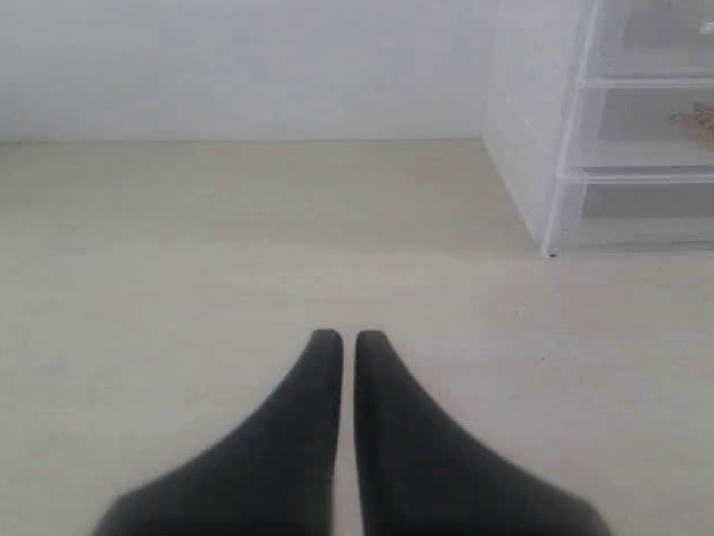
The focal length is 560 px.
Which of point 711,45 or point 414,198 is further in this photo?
point 414,198

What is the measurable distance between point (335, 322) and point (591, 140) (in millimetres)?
232

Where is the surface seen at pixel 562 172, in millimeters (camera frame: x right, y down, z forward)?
(155, -73, 424)

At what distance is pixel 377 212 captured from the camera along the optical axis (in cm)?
51.9

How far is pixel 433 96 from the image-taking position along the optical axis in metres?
0.639

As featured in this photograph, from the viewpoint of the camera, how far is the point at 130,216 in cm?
52.9

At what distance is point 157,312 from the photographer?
0.412 metres

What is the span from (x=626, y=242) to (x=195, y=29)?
475 millimetres

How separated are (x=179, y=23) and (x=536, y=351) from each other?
0.489 meters

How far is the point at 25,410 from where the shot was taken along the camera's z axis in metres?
0.342

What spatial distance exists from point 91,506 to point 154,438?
4.5cm

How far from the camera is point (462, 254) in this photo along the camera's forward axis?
0.457m

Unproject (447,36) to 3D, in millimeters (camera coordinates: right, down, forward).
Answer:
(98, -252, 602)

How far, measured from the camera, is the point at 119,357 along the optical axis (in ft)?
1.235

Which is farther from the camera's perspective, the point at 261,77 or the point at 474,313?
the point at 261,77

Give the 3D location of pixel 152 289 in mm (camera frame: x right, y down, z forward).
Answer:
(-157, 16, 434)

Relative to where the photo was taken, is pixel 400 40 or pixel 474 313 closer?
pixel 474 313

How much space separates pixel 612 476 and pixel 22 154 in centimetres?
68.0

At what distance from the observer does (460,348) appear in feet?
1.211

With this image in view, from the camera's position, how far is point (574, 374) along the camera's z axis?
1.140 ft

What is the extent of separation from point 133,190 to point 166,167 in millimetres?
57
